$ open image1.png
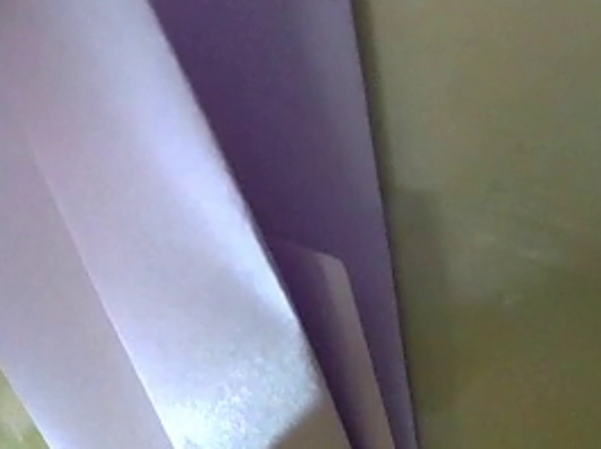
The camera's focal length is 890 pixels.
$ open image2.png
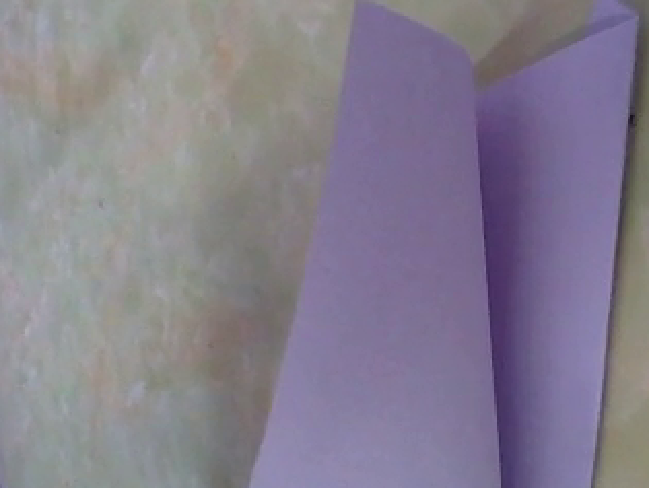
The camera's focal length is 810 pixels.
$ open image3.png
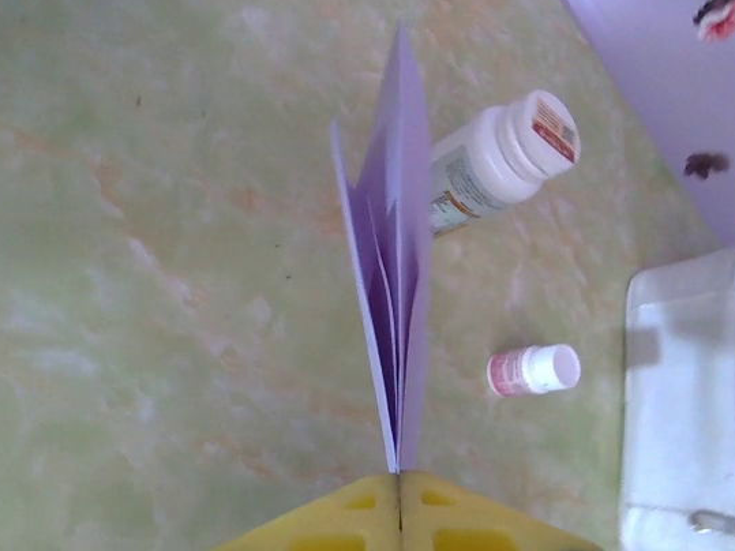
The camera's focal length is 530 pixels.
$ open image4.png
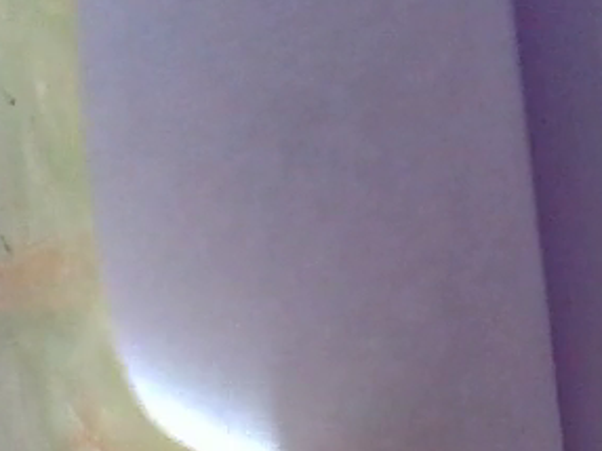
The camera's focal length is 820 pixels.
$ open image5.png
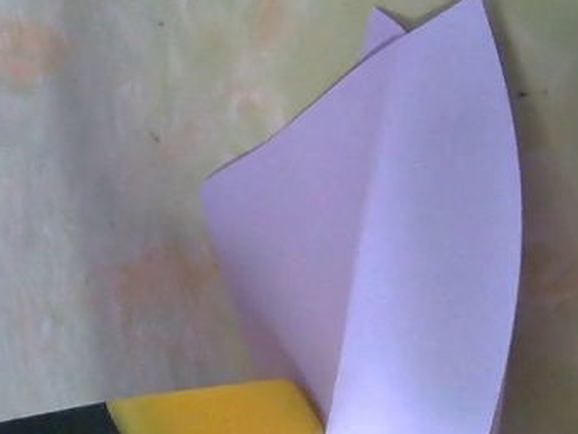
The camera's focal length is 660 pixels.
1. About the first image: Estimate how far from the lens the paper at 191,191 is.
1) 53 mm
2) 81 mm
2
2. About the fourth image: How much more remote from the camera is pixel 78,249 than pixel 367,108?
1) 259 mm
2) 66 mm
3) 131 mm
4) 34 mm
2
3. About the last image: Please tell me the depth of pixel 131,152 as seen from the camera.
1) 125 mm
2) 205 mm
2
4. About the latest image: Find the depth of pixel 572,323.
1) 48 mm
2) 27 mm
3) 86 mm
3
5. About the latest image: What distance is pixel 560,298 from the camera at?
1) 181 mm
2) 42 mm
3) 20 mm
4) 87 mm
4
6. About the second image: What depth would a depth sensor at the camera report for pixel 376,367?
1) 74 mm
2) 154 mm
2
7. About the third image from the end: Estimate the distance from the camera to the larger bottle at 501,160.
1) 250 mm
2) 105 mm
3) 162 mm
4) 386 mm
1
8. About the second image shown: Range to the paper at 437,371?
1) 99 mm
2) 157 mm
2
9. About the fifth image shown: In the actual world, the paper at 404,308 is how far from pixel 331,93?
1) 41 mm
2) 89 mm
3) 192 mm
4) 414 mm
1
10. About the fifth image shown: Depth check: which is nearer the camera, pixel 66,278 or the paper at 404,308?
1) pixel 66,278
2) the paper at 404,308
2
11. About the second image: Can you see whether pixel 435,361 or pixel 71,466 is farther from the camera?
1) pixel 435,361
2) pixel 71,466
2
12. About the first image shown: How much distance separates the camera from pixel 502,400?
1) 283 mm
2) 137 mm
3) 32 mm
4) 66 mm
4
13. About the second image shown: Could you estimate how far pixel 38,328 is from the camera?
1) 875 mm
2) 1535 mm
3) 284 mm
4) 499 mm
4
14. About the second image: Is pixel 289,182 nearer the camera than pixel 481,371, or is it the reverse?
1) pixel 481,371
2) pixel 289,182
1
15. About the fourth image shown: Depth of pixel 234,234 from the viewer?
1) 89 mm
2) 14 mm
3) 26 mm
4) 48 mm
1
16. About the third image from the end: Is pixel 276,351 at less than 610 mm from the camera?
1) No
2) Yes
2
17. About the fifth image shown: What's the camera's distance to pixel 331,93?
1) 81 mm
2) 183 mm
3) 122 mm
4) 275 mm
3
